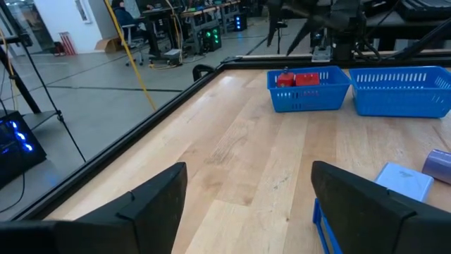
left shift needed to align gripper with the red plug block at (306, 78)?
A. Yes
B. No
B.

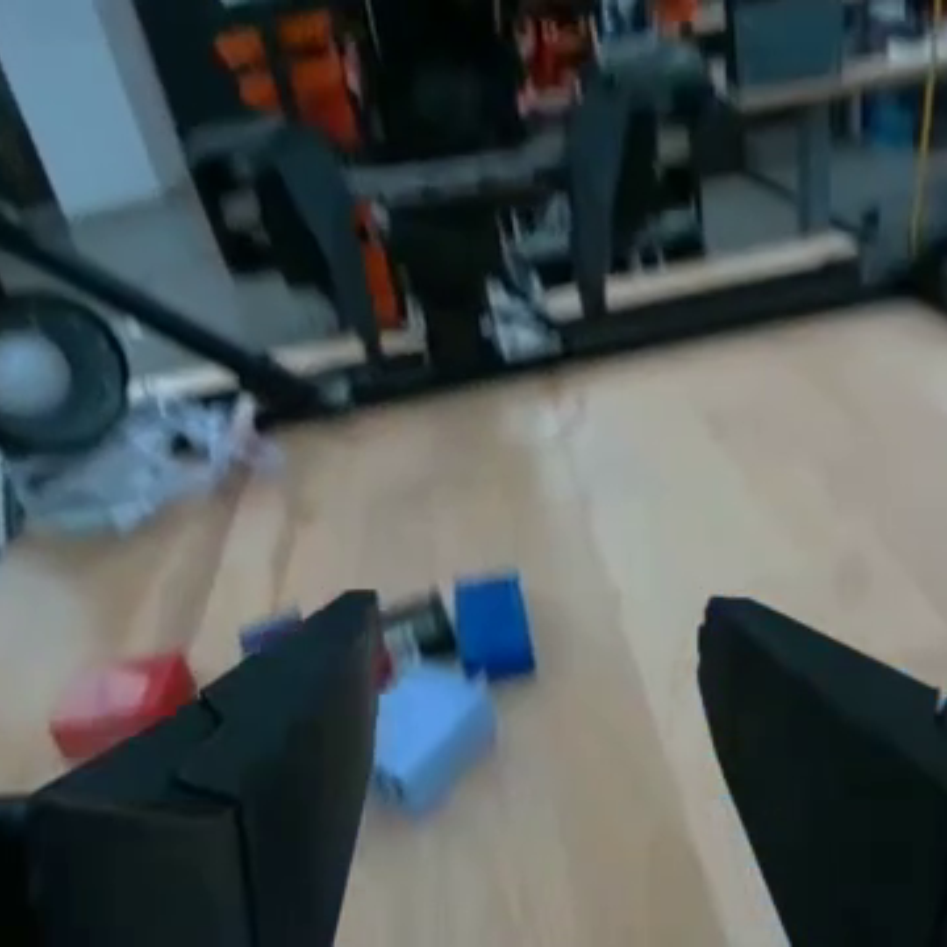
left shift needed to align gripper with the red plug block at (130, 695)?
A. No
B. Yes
B.

